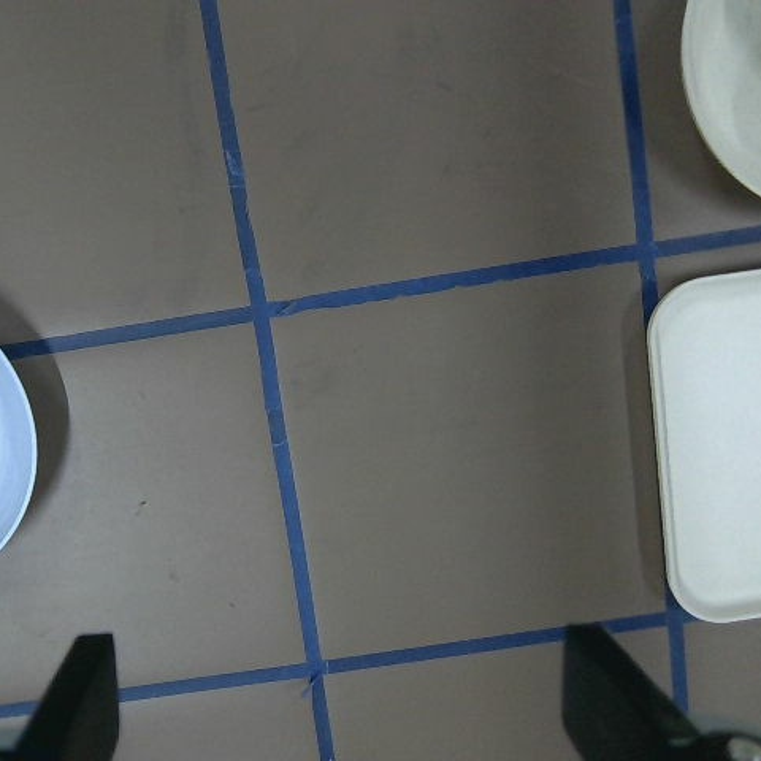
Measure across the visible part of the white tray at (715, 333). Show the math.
True span ~ 22.3 cm
Opposite edges: (716, 276), (716, 620)
Span in the image = 620 - 276 = 344 px
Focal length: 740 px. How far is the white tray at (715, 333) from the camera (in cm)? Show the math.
Distance from the camera = focal length * true span / span in the image = 740 * 22.3 / 344 = 48.0 cm
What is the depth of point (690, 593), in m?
0.48
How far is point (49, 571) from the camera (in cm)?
48.6
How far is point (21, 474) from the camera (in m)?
0.46
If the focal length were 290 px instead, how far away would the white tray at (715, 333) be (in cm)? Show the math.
Distance from the camera = focal length * true span / span in the image = 290 * 22.3 / 344 = 18.8 cm
